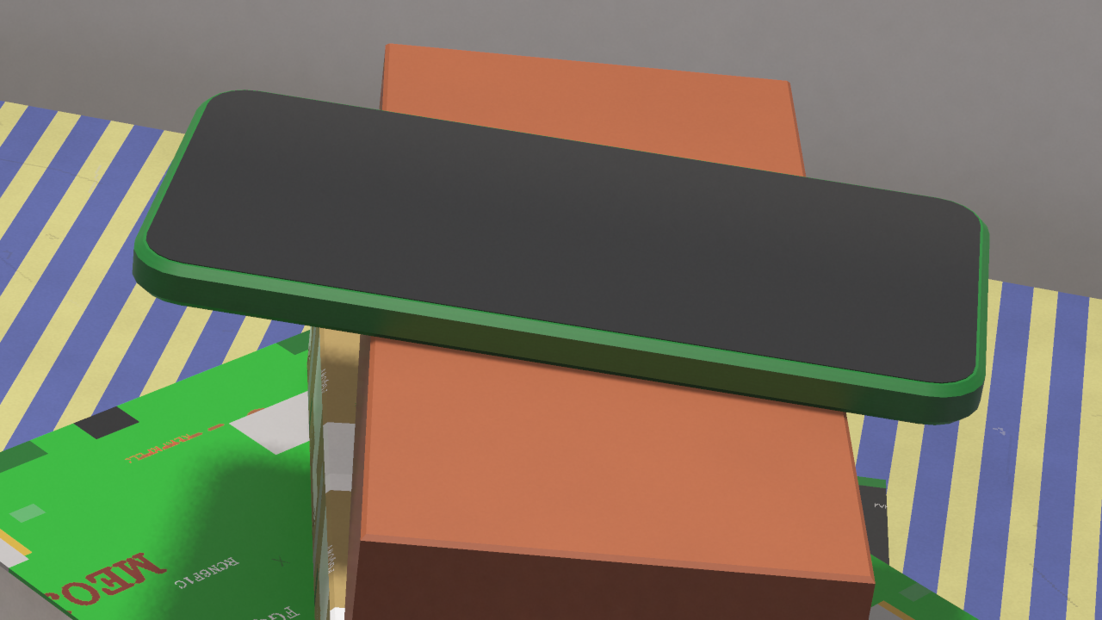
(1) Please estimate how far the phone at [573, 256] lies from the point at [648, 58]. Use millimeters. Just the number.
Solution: 376
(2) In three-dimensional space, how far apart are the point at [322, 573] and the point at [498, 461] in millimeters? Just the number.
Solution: 84
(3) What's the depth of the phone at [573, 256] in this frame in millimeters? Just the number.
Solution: 623
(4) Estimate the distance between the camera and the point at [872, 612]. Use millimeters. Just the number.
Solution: 690
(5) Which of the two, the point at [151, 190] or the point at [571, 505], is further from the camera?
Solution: point at [151, 190]
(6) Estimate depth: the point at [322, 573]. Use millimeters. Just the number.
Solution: 651
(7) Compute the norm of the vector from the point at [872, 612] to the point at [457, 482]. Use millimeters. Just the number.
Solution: 145
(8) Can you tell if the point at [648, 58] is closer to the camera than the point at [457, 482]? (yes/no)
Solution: No.
